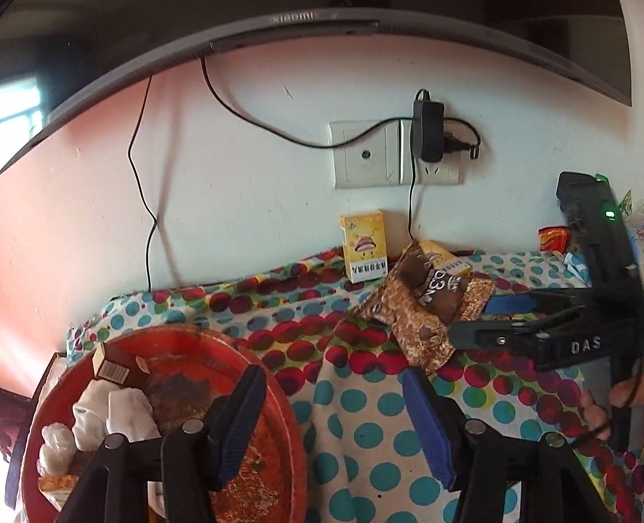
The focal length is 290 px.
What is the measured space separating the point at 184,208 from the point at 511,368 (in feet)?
1.43

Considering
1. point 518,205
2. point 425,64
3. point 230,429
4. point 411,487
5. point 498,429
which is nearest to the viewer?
point 230,429

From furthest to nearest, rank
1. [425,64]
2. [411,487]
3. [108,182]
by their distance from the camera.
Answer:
[108,182] > [425,64] > [411,487]

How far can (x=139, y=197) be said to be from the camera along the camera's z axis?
0.34 meters

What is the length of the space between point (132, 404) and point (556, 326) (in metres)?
0.32

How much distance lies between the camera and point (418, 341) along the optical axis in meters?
0.24

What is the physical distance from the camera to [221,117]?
0.30m

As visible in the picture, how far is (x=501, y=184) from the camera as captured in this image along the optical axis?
0.35m

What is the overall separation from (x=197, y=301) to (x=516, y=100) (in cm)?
50.1

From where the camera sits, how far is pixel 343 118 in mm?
308

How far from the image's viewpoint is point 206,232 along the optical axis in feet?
1.23

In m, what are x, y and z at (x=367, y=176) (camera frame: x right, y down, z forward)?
(0.054, -0.105, 0.340)

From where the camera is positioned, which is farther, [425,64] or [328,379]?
[425,64]

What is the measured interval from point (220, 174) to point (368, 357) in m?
0.28

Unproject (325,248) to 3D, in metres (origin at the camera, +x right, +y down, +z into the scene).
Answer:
(0.004, -0.017, 0.396)

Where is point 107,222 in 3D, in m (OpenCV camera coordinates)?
(-0.330, -0.070, 0.349)

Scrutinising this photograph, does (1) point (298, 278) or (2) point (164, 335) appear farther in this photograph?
(1) point (298, 278)

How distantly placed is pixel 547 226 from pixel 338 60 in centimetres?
42.5

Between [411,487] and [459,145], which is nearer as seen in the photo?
[411,487]

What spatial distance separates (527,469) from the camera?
0.05m

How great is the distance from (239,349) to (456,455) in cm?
21.9

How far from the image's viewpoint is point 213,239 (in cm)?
38.2

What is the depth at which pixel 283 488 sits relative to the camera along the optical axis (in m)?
0.16
